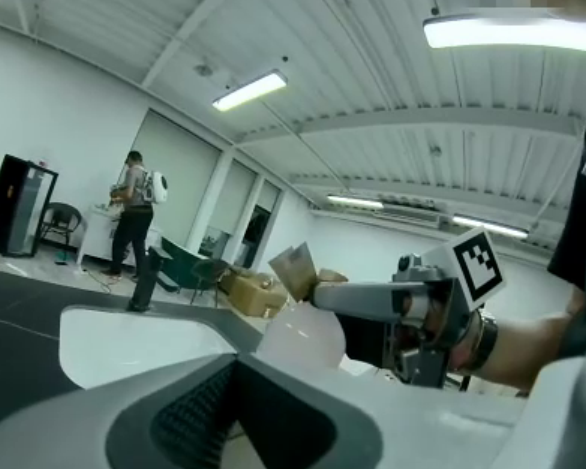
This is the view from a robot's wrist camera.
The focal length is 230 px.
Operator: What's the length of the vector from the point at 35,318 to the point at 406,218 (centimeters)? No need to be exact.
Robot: 510 centimeters.
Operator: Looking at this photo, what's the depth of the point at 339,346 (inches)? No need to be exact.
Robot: 8 inches.
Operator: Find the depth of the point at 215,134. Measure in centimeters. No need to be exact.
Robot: 371 centimeters.
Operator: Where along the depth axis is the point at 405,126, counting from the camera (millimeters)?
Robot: 2195 millimeters.
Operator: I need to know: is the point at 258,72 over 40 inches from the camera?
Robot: Yes.
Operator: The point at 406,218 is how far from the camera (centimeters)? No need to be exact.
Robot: 451 centimeters.
